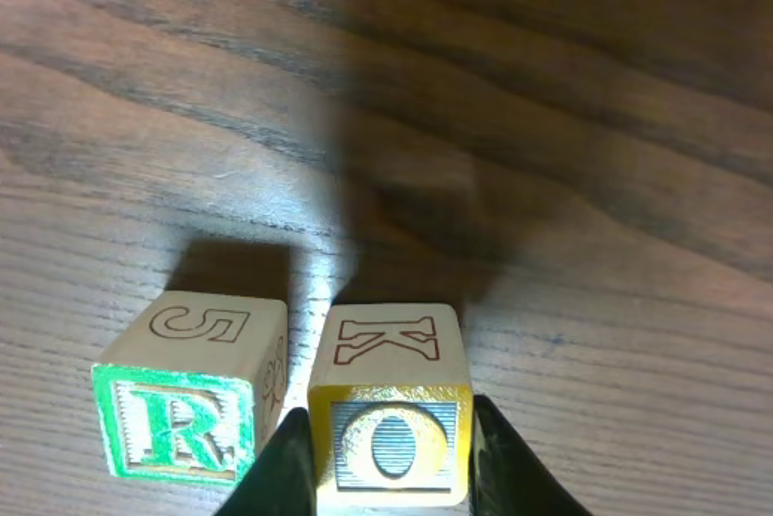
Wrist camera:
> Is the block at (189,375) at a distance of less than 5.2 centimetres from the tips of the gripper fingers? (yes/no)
Yes
